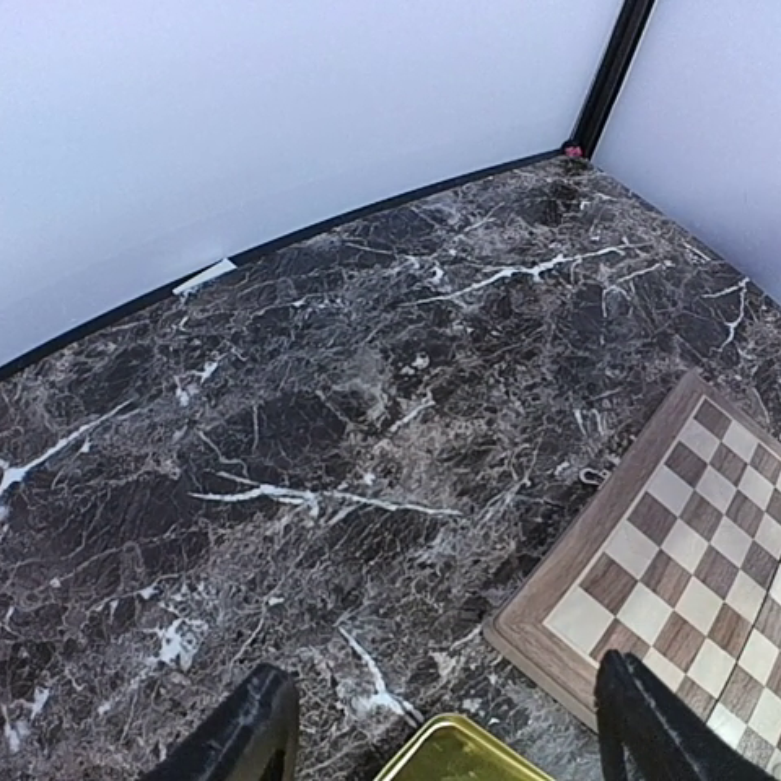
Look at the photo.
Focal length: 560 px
Query: How far would the fingers have to move in a straight line to touch the gold tray @ (449, 755)? (Unit: millimetres) Digits only.
Result: 215
